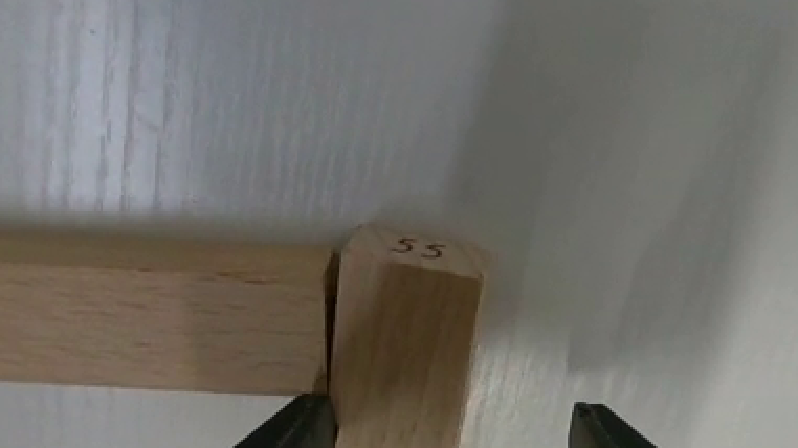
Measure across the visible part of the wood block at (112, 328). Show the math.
Real size ≈ 2.7 cm
Opposite edges: (109, 386), (117, 238)
Size in the image = √((117 - 109)² + (386 - 238)²) = 148 px
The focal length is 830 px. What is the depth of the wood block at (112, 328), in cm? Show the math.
Depth = focal length × real size / size in the image = 830 × 2.7 / 148 = 15.1 cm
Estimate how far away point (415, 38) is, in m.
0.134
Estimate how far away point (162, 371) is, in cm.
14.8
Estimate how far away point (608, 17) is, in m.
0.132
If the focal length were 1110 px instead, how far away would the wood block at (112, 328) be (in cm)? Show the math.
Depth = focal length × real size / size in the image = 1110 × 2.7 / 148 = 20.2 cm
